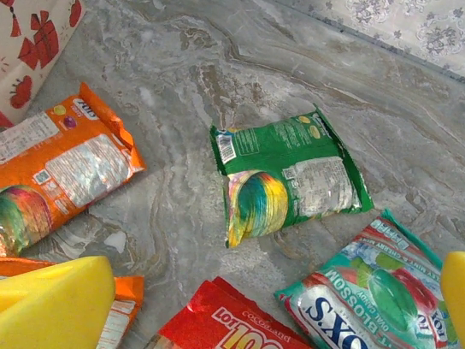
After a horizontal mirror of the image, is the red packet seen at 220,319 found to the right or left of the orange packet seen at 71,152? Answer in JSON. -> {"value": "left"}
If this photo were rotated a quarter turn clockwise, would the green packet seen at 291,173 end up above or below the red packet seen at 220,319? Answer in JSON. -> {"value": "below"}
Which piece, right or left, would the orange packet seen at 71,152 land in if the picture were sliced top to bottom at a point between the green packet seen at 291,173 and the orange packet seen at 71,152? Answer in JSON. -> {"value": "left"}
